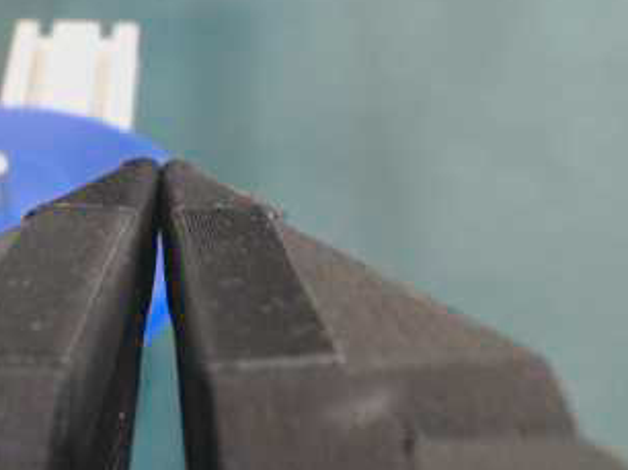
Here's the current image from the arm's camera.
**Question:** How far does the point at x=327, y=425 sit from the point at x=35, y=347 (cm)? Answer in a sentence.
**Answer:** The distance of the point at x=35, y=347 from the point at x=327, y=425 is about 2.4 cm.

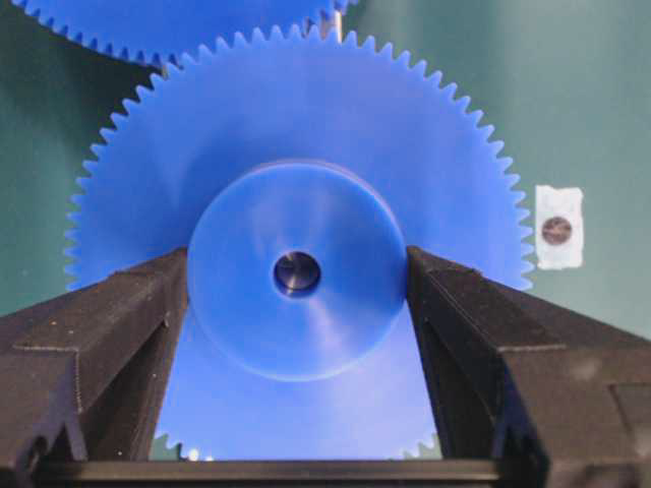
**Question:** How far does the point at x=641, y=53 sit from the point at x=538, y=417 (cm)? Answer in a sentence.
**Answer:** The distance of the point at x=538, y=417 from the point at x=641, y=53 is about 18.2 cm.

